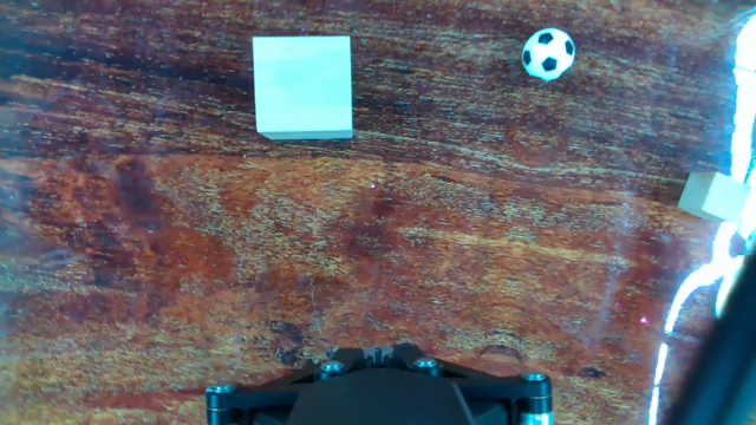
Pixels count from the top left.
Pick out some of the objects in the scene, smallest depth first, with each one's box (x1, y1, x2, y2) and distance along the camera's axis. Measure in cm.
- white cube: [253, 37, 352, 139]; 34.0 cm
- small soccer ball: [522, 28, 575, 81]; 37.3 cm
- small beige block: [678, 172, 750, 222]; 39.3 cm

